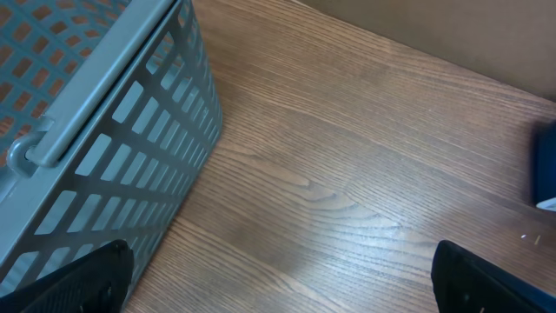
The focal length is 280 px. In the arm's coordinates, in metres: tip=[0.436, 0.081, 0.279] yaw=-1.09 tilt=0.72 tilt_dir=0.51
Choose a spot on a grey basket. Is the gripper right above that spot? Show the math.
Grey basket: at (107, 160)
Spot straight below the gripper: (283, 240)
Error right in the image ≈ -0.102 m
Error up in the image ≈ 0.049 m
Image right, in the arm's axes = (cos(yaw), sin(yaw)) = (cos(-1.09), sin(-1.09)) = (0.462, -0.887)
Image up, in the arm's axes = (-sin(yaw), cos(yaw)) = (0.887, 0.462)
Move = error right * image right + error up * image up = -0.102 * (0.462, -0.887) + 0.049 * (0.887, 0.462) = (-0.004, 0.113) m
Target = tip + move = (0.436, 0.081) + (-0.004, 0.113) = (0.432, 0.194) m
Distance to move = sqrt((-0.004)^2 + 0.113^2) = 0.113 m
Lined up (within 0.02 m)? 0.113 >= 0.02, so no
